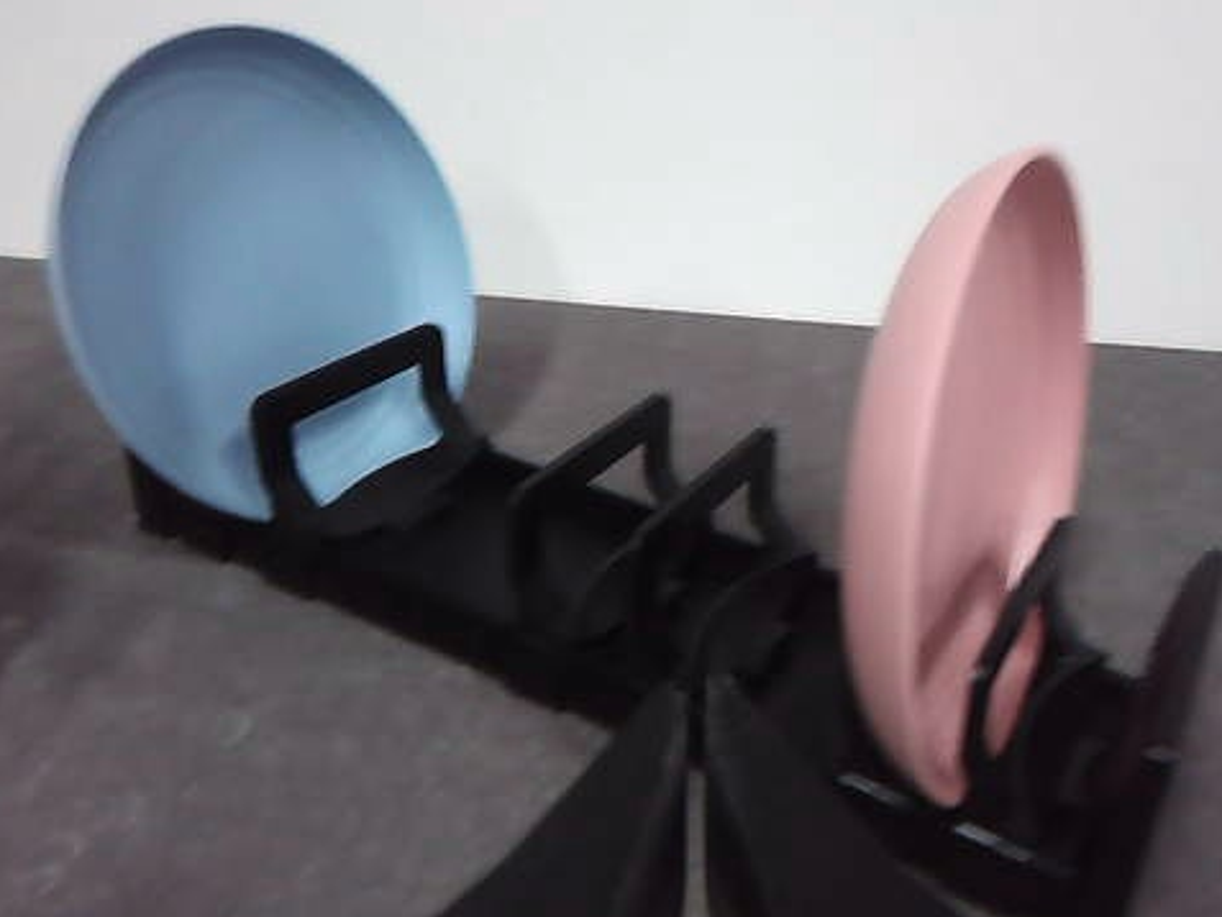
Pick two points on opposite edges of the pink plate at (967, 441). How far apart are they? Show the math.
Physical size: about 17.2 cm
Opposite edges: (918, 784), (1008, 157)
Size in pixels = sqrt((1008 - 918)^2 + (784 - 157)^2) = 633 px
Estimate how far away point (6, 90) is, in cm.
71.3
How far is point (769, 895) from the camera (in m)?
0.08
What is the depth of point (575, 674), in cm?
39.7
